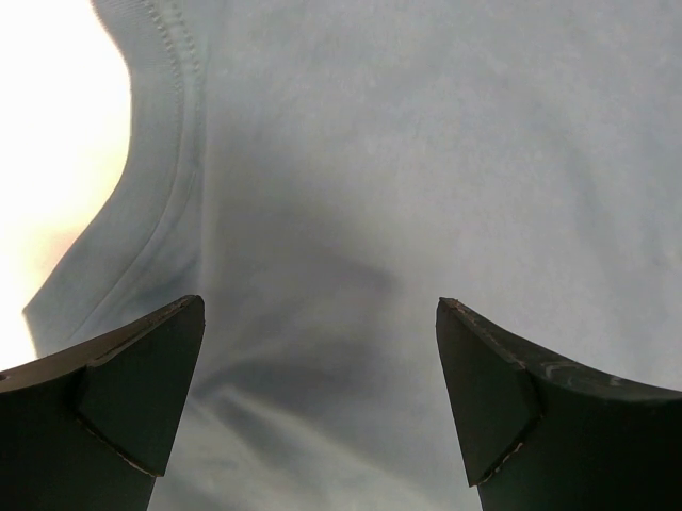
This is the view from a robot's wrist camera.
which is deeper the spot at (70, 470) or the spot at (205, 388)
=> spot at (205, 388)
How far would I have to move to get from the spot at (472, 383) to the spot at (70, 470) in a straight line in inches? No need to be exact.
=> 4
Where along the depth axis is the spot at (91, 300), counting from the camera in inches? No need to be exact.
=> 7
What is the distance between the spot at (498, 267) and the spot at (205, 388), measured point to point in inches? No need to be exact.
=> 6
